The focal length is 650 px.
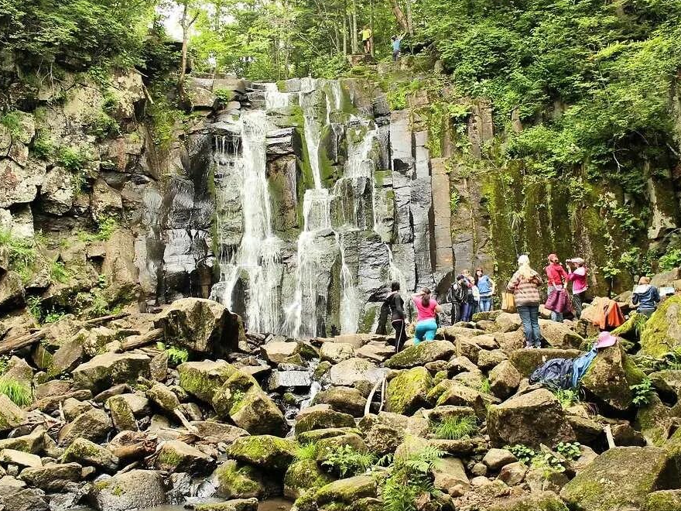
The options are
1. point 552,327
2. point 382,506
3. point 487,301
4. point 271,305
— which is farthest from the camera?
point 271,305

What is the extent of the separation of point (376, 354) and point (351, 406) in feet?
12.5

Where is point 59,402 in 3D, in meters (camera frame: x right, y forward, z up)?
(-5.14, 12.02, -2.68)

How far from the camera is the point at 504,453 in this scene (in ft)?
26.8

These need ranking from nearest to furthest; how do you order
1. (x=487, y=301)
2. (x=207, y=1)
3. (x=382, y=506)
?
1. (x=382, y=506)
2. (x=487, y=301)
3. (x=207, y=1)

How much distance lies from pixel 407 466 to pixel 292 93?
23.5m

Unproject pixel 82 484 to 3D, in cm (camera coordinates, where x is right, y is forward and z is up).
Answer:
(-367, 934, -326)

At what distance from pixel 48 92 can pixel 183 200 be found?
560 centimetres

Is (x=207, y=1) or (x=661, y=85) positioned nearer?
(x=661, y=85)

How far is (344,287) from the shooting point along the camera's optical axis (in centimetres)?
2108

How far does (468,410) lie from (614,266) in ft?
39.5

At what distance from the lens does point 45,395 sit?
12.9m

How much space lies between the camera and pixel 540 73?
23.6m

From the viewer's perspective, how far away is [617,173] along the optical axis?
2030cm

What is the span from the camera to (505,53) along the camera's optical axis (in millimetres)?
25064

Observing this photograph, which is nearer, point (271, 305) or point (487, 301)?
point (487, 301)

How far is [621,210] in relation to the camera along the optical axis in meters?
19.8

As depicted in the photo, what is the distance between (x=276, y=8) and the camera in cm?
3592

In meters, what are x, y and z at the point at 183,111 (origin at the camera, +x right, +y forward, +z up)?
(-6.37, 26.52, 5.82)

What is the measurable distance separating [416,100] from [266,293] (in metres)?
9.38

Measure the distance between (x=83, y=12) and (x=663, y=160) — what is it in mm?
19585

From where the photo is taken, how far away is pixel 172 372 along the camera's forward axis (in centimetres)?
1339
